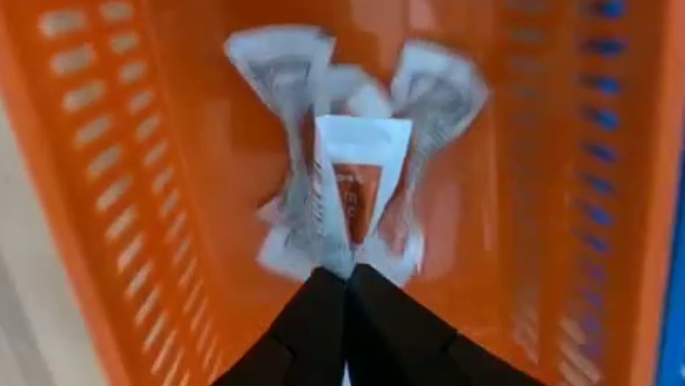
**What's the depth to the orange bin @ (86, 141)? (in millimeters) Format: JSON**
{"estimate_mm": 99}

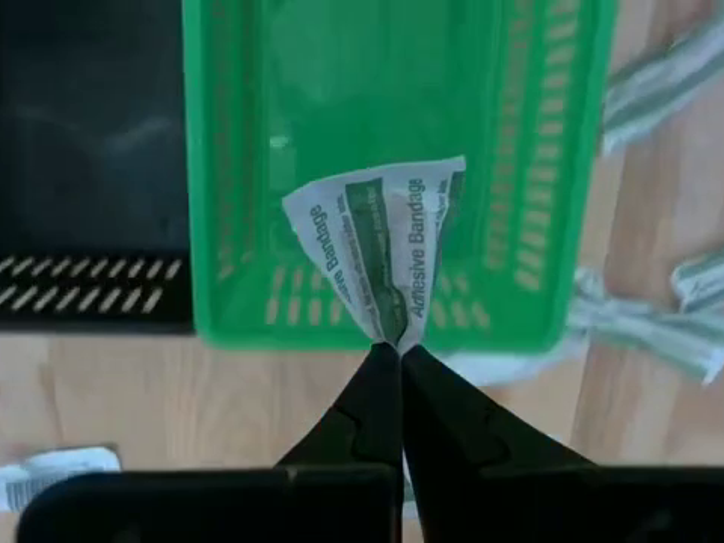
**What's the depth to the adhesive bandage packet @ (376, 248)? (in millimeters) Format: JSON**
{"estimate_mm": 112}

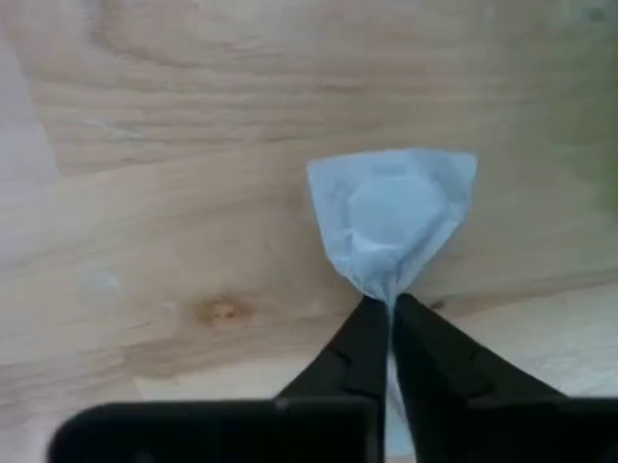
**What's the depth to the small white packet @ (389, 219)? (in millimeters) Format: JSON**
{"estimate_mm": 96}

